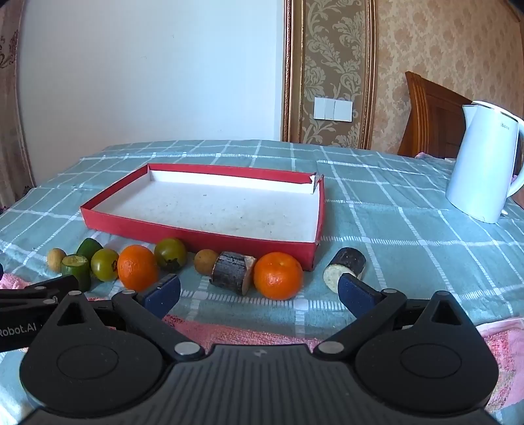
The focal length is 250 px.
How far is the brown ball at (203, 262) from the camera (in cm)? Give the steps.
True span ≈ 2.5 cm
Endpoints: (200, 273), (209, 249)
Span in the image = √((209 - 200)² + (273 - 249)²) = 26 px
Distance from the camera = focal length × true span / span in the image = 250 × 2.5 / 26 = 24.0 cm
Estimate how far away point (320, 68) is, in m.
0.80
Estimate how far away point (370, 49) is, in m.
0.78
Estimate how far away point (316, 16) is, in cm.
68.7
